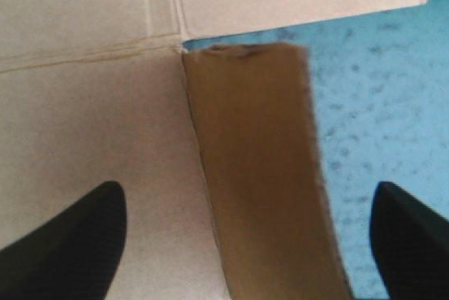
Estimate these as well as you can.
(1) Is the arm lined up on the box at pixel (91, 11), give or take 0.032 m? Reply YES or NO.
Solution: NO.
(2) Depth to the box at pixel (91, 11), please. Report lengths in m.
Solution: 0.140
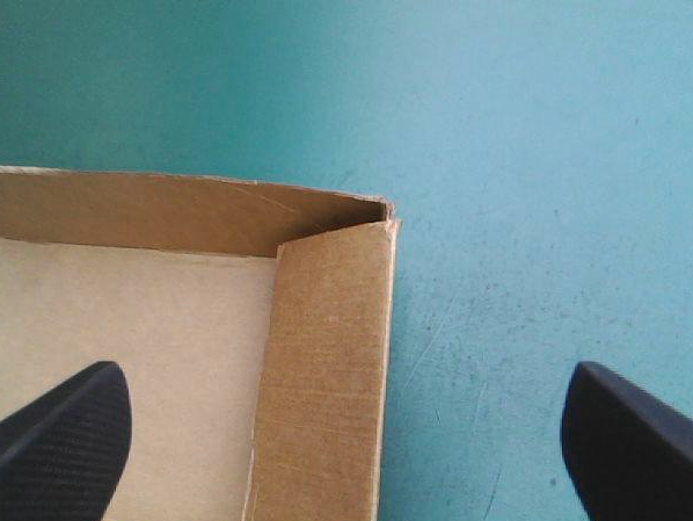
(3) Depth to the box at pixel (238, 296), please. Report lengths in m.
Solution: 0.392
